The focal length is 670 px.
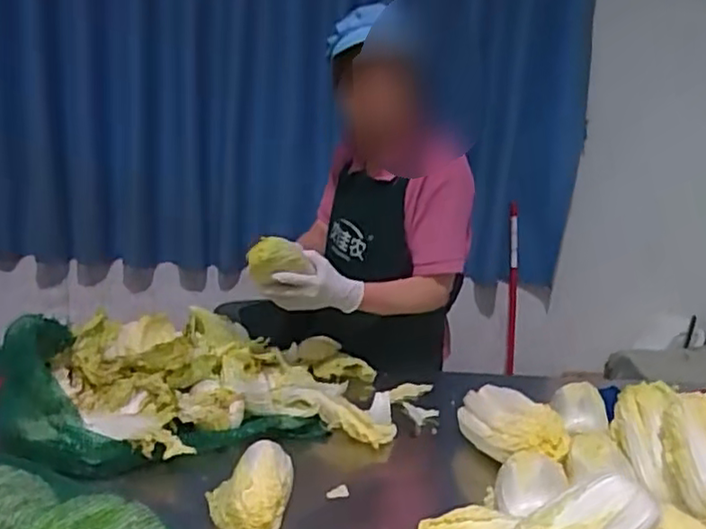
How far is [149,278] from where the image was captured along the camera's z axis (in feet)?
6.145

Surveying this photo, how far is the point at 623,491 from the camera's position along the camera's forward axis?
2.286ft

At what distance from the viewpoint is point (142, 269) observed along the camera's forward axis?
187.4 cm

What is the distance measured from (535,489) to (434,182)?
602 mm

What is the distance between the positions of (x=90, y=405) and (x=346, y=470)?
1.397 feet

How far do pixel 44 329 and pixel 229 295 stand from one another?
0.608 metres

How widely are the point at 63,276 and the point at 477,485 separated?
4.296 ft

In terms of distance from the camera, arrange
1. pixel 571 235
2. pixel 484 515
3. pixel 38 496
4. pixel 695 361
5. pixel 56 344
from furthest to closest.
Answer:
pixel 571 235
pixel 695 361
pixel 56 344
pixel 484 515
pixel 38 496

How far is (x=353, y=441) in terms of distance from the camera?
1.108 m

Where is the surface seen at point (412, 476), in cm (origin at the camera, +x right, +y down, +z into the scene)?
(10.3, 36.7, 114.8)

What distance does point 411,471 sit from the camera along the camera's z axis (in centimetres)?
114.9

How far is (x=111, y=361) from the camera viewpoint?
1110mm

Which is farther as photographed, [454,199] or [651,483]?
[454,199]

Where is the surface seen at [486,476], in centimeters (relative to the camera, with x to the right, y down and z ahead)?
(21.9, 34.9, 109.0)

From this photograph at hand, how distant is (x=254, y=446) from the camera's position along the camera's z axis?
3.131 ft

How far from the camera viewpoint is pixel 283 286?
3.696 ft

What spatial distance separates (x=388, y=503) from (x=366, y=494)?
0.178ft

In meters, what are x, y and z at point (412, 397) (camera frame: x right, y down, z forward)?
(0.114, 0.256, 1.278)

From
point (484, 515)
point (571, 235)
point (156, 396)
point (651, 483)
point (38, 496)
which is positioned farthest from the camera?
point (571, 235)

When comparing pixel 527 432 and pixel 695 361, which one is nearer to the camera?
pixel 527 432

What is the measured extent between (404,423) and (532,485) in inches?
15.01

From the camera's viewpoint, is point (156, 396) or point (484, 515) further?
point (156, 396)

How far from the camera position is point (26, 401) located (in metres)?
1.009
